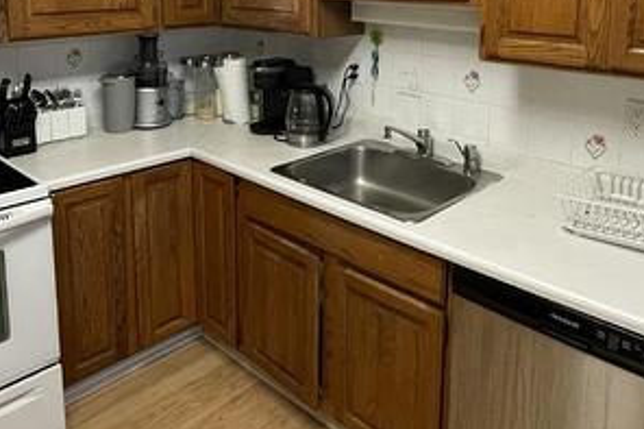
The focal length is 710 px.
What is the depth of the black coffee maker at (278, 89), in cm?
277.7
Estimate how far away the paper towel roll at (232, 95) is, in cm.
291.8
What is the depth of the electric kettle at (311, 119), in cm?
259.6
